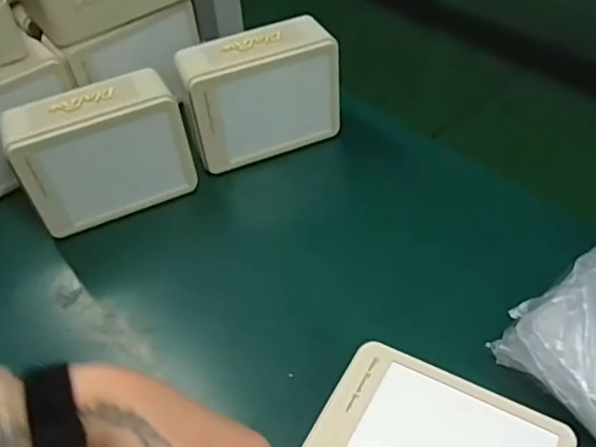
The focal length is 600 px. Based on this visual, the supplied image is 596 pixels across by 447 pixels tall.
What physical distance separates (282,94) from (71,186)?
0.207 metres

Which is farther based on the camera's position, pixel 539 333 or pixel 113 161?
pixel 113 161

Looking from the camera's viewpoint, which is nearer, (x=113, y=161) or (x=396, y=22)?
(x=113, y=161)

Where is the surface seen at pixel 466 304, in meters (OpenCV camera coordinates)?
(0.190, 0.092, 0.669)

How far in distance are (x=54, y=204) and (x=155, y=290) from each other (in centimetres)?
15.5

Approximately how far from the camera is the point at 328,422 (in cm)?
35.3

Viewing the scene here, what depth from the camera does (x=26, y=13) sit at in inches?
22.74

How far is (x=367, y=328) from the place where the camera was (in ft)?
2.188

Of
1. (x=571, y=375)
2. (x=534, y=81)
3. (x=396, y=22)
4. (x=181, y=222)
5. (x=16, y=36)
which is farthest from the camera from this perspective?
(x=396, y=22)

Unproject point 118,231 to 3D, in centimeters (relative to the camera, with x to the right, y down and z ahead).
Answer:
(-16.8, 0.8, 56.2)

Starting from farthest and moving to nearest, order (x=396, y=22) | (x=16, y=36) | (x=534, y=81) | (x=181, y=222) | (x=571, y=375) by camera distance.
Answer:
1. (x=396, y=22)
2. (x=534, y=81)
3. (x=181, y=222)
4. (x=16, y=36)
5. (x=571, y=375)

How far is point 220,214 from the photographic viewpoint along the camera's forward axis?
60.2cm

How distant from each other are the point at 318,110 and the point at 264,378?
316 millimetres

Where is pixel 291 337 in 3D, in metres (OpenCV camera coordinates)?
(-0.007, 0.131, 0.674)

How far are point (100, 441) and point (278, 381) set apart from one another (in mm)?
442

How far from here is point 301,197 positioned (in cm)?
61.5

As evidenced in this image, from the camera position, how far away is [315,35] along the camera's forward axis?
533 mm

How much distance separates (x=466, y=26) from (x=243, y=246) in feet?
1.672

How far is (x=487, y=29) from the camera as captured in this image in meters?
0.900

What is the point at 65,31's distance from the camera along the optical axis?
528 mm

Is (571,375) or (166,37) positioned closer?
(571,375)

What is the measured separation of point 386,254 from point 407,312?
0.243 feet

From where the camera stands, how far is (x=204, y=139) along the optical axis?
54.1 cm
